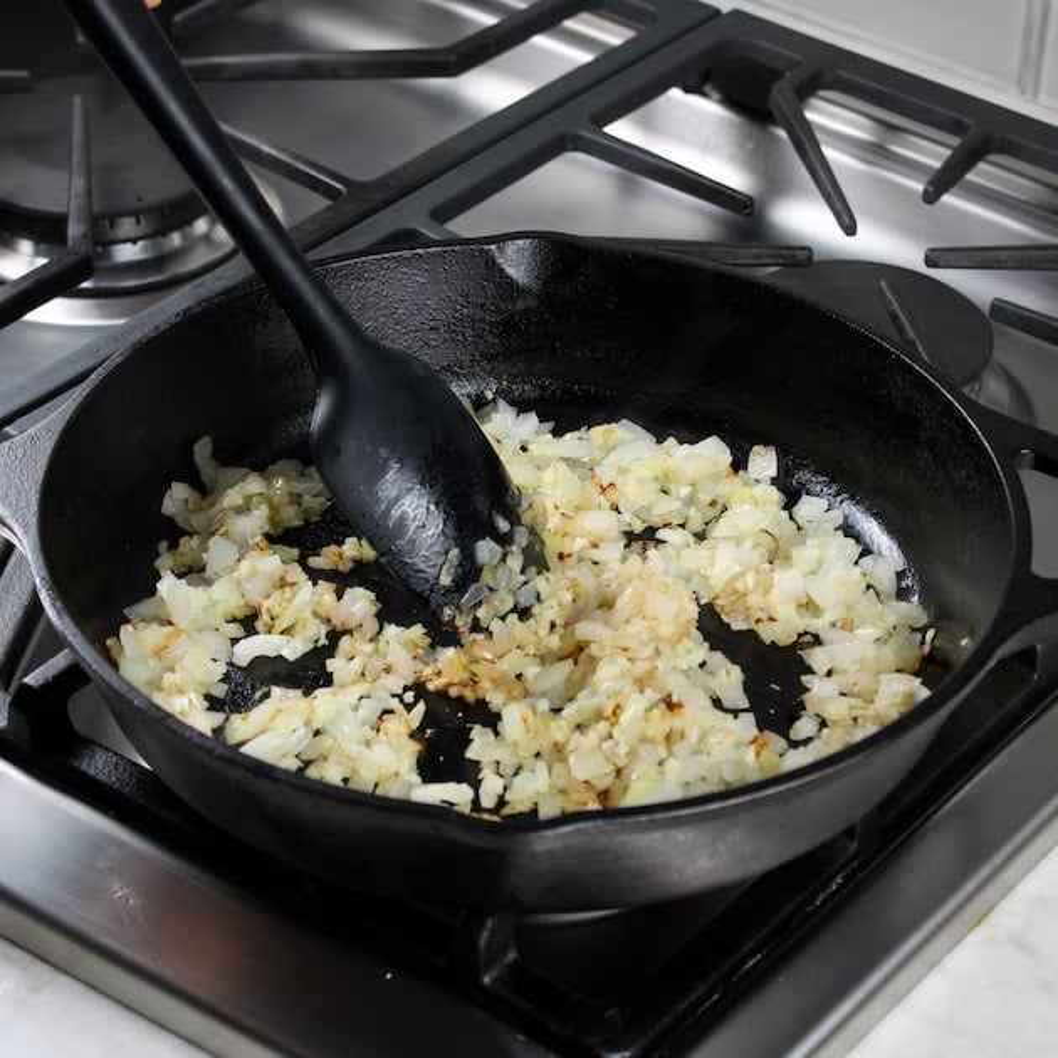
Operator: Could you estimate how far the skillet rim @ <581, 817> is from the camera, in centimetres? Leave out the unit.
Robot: 73.1
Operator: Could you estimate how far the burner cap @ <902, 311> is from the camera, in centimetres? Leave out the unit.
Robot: 102.5
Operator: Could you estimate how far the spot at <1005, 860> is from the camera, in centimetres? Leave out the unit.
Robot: 83.6
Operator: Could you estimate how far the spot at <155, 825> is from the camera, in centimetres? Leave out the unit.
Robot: 84.5
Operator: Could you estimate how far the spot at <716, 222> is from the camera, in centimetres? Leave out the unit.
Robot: 115.7
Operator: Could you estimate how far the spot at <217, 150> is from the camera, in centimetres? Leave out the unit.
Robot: 89.3
